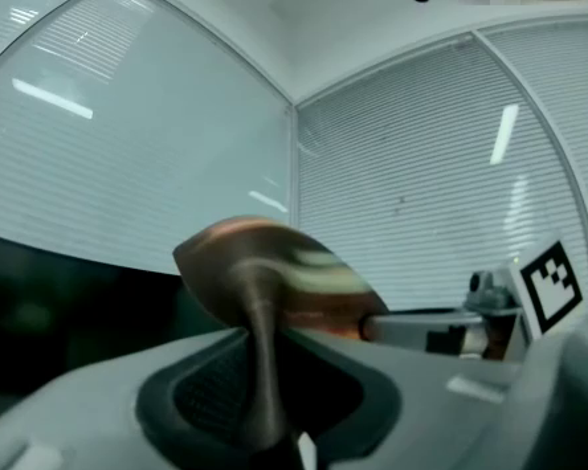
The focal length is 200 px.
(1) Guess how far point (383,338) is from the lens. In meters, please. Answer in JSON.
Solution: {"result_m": 0.152}
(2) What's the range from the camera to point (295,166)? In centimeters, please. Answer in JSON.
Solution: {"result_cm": 96.7}
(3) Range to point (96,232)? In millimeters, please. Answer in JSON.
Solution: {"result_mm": 294}
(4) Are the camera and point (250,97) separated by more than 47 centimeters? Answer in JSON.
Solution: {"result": true}
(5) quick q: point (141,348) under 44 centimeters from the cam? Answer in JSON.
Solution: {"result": true}
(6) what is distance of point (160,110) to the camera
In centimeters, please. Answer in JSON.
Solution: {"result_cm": 44.1}
